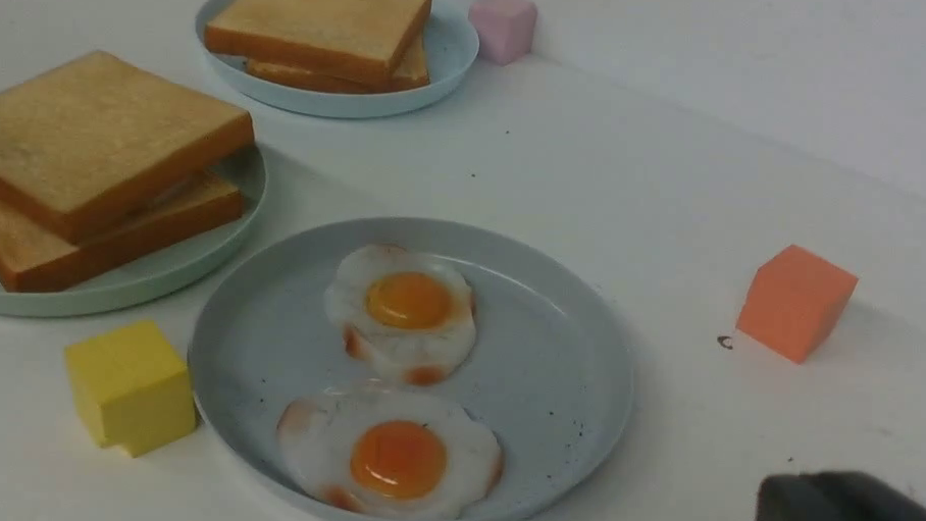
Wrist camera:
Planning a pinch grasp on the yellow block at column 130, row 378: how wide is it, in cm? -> 4.6
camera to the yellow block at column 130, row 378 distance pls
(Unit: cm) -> 33.9
